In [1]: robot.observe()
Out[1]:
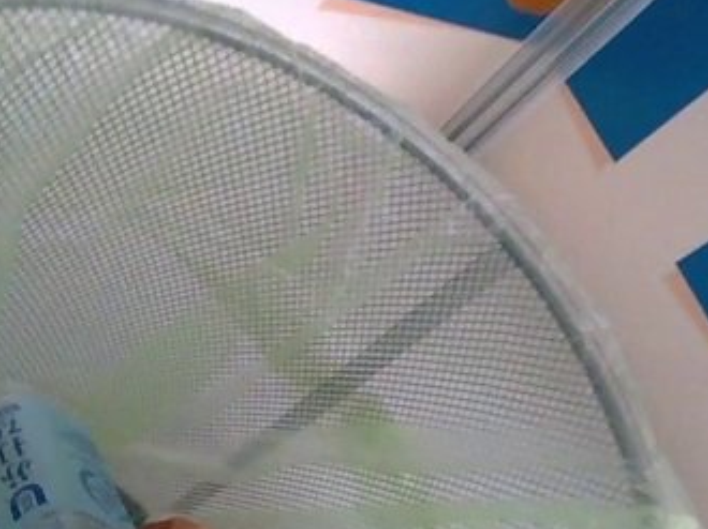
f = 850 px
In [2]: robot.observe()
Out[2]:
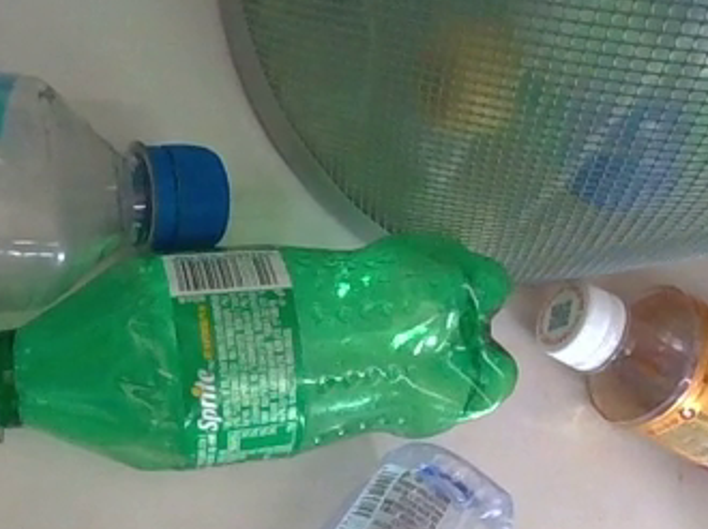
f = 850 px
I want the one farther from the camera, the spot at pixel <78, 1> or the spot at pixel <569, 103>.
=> the spot at pixel <78, 1>
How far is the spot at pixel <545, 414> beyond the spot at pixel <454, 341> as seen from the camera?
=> about 9 cm
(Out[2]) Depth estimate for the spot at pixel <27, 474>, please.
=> about 23 cm
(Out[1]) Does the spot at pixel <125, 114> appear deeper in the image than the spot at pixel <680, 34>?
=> no
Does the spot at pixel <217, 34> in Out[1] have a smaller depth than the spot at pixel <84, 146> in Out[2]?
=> no
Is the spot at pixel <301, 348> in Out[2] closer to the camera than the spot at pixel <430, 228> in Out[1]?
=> yes
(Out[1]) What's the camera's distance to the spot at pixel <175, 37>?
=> about 25 cm
